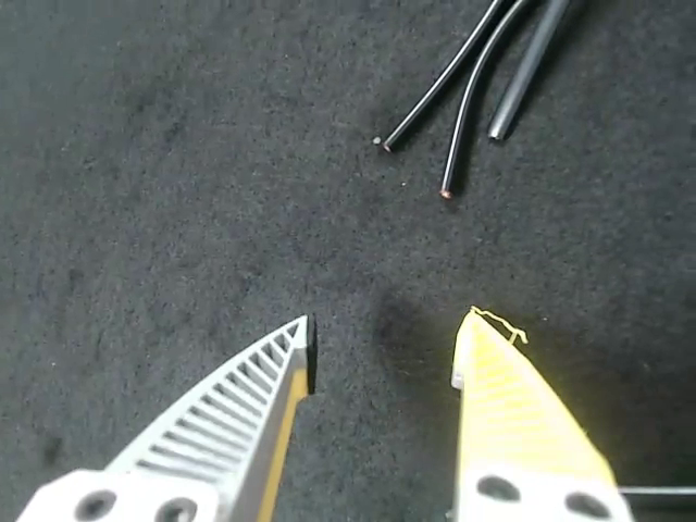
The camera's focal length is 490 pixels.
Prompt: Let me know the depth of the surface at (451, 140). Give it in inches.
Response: 5.2 in

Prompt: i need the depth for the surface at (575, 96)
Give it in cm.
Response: 12.5 cm

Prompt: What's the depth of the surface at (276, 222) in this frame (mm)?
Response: 151 mm

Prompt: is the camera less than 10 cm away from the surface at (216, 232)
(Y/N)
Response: N

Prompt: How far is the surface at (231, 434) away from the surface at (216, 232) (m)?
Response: 0.083 m

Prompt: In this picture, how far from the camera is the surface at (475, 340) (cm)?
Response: 11.1 cm

